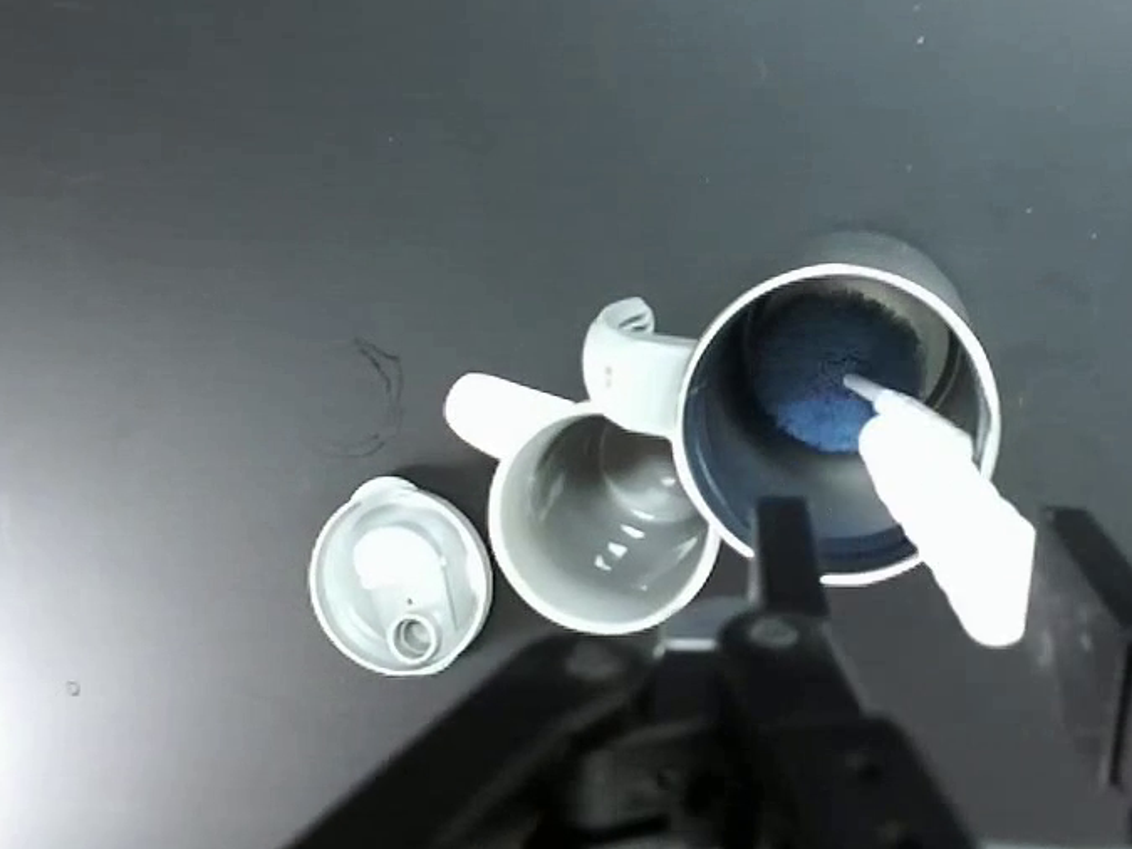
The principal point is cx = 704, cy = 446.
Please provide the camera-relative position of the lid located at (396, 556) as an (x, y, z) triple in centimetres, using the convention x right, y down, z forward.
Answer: (-14.5, 5.1, 57.9)
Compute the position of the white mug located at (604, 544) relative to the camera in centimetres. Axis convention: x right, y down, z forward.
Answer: (-4.3, 4.2, 53.2)
